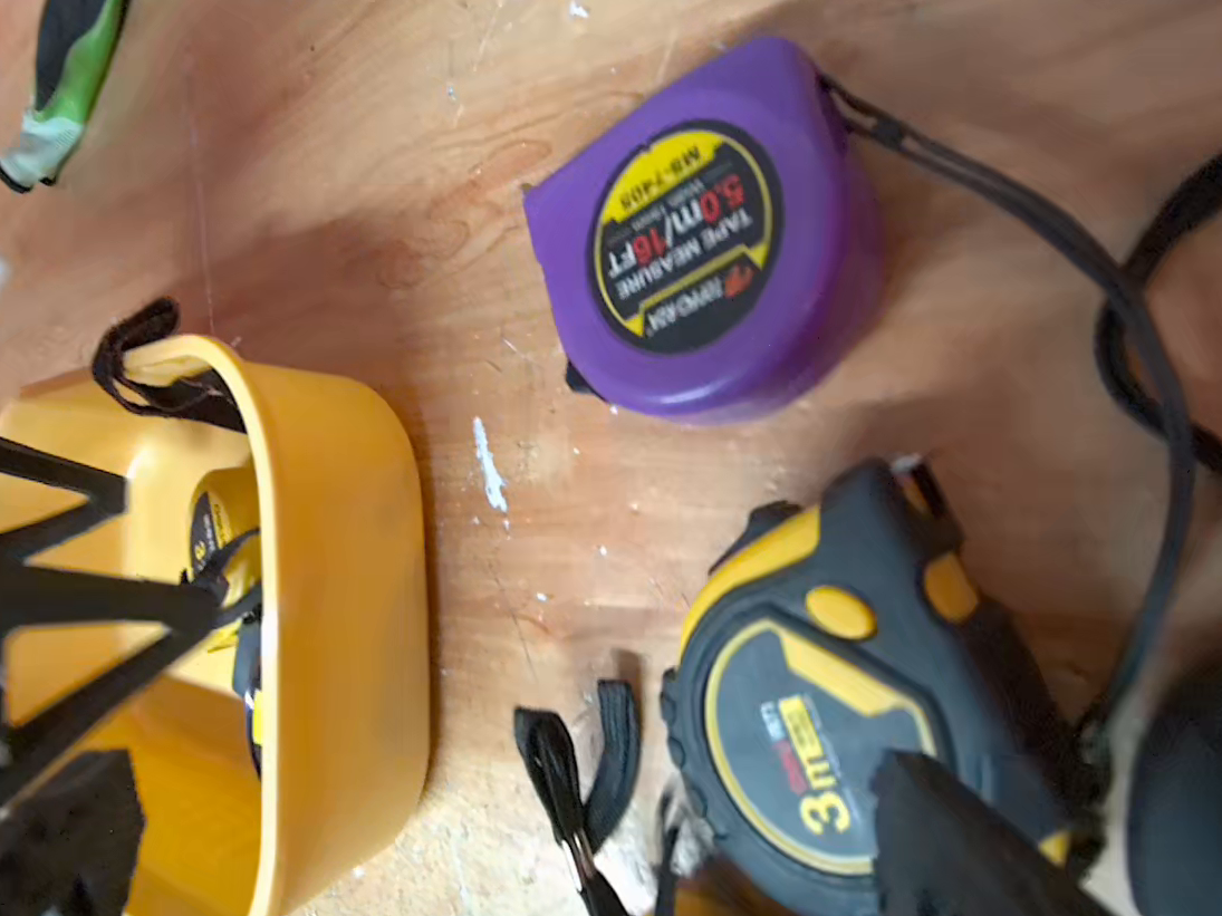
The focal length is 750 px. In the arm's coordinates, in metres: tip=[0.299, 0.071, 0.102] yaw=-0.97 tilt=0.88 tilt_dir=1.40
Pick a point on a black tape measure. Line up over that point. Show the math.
Black tape measure: pixel (846, 655)
Where the gripper would land: (721, 694)
Gap right in the image ≈ 0.022 m
Gap up in the image ≈ 0.011 m
Image right, in the arm's axes = (cos(yaw), sin(yaw)) = (cos(-0.97), sin(-0.97)) = (0.565, -0.825)
Image up, in the arm's axes = (-sin(yaw), cos(yaw)) = (0.825, 0.565)
Move = gap right × image right + gap up × image up = 0.022 × (0.565, -0.825) + 0.011 × (0.825, 0.565) = (0.022, -0.012) m
Goal = tip + move = (0.299, 0.071) + (0.022, -0.012) = (0.321, 0.059) m
Length of the move = √(0.022² + (-0.012)²) = 0.025 m
Lined up to begin with (within 0.02 m)? 0.025 ≥ 0.02, so no
